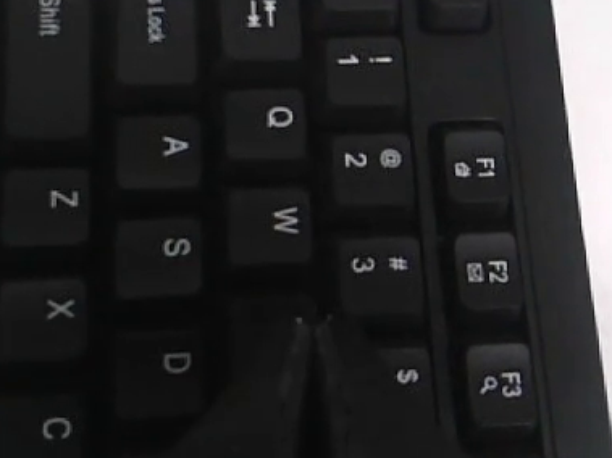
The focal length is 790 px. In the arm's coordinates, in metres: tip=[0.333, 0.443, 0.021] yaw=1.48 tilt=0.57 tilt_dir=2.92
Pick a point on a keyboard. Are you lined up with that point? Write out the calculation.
Keyboard: pixel (171, 145)
Going straight down, the gripper lands at: (303, 413)
Offset right in the image: about -0.023 m
Offset up in the image: about 0.045 m
Image right, in the arm's axes = (cos(yaw), sin(yaw)) = (cos(1.48), sin(1.48)) = (0.091, 0.996)
Image up, in the arm's axes = (-sin(yaw), cos(yaw)) = (-0.996, 0.091)
Move = offset right * image right + offset up * image up = -0.023 * (0.091, 0.996) + 0.045 * (-0.996, 0.091) = (-0.047, -0.019) m
New position = tip + move = (0.333, 0.443) + (-0.047, -0.019) = (0.286, 0.424) m
Length of the move = sqrt((-0.047)^2 + (-0.019)^2) = 0.051 m
Lined up (within 0.02 m)? 0.051 >= 0.02, so no
